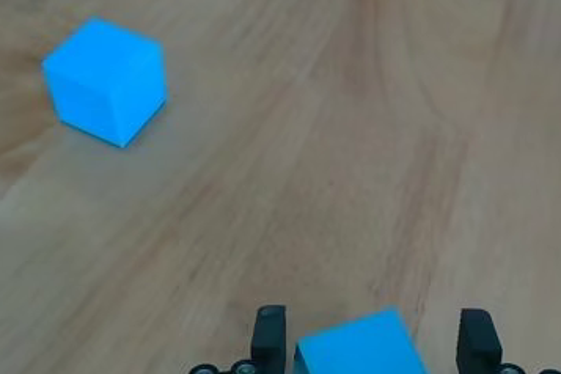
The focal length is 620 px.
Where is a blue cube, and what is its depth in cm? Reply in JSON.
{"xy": [104, 74], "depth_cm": 22.0}
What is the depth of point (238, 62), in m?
0.276
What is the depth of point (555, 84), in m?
0.293
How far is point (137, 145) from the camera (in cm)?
23.9
